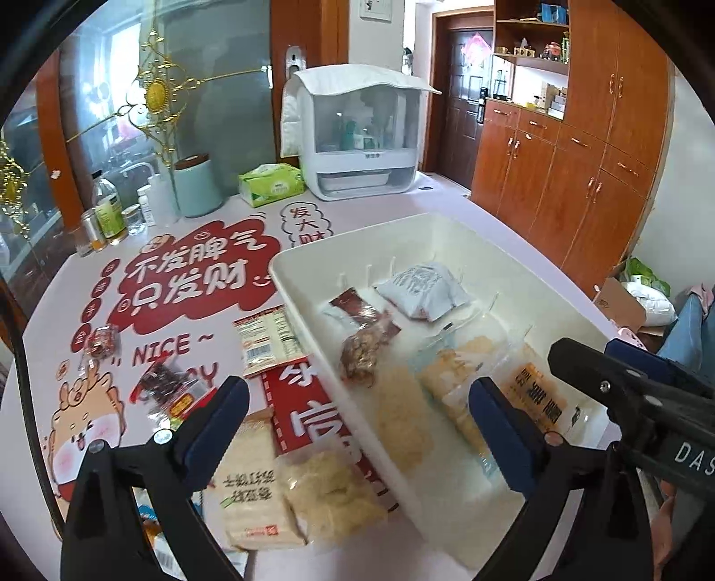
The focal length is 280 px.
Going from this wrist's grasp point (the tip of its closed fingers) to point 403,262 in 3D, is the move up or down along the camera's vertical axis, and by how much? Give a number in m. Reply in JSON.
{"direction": "up", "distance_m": 0.090}

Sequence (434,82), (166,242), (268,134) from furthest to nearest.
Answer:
(434,82) → (268,134) → (166,242)

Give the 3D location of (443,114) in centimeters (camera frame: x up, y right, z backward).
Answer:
(222.1, 103.5, -256.4)

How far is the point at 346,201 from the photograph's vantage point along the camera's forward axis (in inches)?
22.73

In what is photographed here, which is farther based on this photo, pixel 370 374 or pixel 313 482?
pixel 370 374

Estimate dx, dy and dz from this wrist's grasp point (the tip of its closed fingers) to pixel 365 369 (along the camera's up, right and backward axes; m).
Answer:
(-0.026, 0.009, -0.114)

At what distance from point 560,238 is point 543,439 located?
1928 millimetres

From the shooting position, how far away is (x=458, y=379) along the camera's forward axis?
23.6 centimetres

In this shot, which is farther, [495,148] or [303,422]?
[495,148]

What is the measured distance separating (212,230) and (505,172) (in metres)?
2.011

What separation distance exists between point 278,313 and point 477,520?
0.986 feet

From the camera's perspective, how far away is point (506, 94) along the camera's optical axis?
1591mm

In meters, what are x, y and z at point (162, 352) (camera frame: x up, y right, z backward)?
(-0.062, -0.242, -0.280)

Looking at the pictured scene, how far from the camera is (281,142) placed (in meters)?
0.598

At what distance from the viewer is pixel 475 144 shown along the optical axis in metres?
2.353

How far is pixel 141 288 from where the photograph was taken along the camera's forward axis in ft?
1.203

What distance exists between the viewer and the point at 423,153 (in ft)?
9.580

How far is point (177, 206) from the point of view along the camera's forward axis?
1.742ft

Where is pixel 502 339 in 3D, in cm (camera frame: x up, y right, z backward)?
(-4.5, 17.8, -30.0)

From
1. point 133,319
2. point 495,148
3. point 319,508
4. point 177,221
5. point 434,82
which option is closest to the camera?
point 319,508

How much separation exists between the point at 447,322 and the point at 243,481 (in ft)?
0.922

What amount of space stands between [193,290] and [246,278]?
0.288 feet

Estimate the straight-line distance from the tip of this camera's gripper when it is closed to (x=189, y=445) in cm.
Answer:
8.4

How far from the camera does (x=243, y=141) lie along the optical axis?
1.906 ft

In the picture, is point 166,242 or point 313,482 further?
point 166,242

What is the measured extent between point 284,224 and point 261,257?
112 mm

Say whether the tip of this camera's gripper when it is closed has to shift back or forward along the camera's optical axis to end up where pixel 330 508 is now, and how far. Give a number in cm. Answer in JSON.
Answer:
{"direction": "forward", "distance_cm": 3.1}
